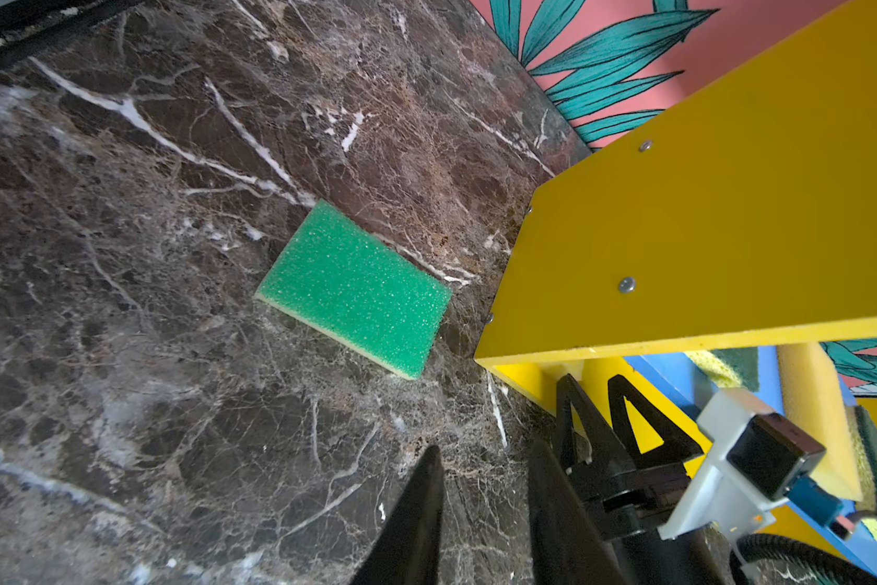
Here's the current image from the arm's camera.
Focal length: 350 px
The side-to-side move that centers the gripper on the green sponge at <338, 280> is 9 centimeters left.
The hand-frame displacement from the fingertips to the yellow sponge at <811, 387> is 28 centimeters right, 14 centimeters down and 16 centimeters forward.
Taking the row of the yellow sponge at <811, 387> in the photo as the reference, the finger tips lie below it.
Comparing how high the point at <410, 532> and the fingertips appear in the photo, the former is lower.
